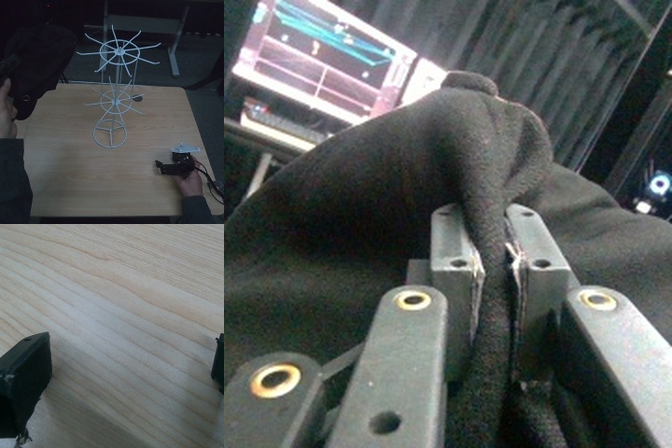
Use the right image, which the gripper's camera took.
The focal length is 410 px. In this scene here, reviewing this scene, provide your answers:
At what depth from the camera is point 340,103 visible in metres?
1.460

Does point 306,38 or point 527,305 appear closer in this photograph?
point 527,305

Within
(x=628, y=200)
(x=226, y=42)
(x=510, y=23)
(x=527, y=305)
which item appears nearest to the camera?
(x=527, y=305)

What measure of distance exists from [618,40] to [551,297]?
2463mm

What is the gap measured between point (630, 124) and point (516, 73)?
71.3 cm

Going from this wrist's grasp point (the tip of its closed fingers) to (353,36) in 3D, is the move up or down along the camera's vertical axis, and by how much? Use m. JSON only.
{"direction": "up", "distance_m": 0.659}

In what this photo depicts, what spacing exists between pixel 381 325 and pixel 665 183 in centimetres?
166.5

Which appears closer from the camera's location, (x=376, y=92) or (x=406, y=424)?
(x=406, y=424)

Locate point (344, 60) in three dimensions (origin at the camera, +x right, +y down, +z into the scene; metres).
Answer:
(-0.364, -0.574, 1.410)

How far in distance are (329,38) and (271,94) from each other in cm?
27.2

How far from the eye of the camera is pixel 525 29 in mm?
1973

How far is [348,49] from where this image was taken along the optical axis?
1.401 m

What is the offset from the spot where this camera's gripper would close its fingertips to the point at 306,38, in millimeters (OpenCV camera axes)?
(-473, -619, 1204)

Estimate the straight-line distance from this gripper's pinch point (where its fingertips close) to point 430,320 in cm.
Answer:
4.7

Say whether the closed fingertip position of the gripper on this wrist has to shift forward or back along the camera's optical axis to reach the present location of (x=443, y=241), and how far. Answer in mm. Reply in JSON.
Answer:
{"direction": "back", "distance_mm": 23}

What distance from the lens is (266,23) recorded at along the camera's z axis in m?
1.236

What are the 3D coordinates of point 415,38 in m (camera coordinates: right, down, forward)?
(-0.141, -0.804, 1.739)

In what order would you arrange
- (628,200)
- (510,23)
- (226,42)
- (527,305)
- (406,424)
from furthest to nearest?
(510,23), (628,200), (226,42), (527,305), (406,424)

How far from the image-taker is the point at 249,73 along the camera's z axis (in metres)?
1.272

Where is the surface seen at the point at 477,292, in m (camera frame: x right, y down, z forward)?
(0.006, 0.014, 0.082)

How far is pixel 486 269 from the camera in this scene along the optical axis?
0.086 metres

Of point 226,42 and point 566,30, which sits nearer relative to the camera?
point 226,42

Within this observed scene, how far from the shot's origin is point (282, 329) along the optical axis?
0.375 feet

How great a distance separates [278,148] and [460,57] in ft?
3.869

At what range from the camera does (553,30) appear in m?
2.025

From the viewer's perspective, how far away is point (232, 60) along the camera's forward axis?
1.180 metres

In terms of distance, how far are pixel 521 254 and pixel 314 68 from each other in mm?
1469
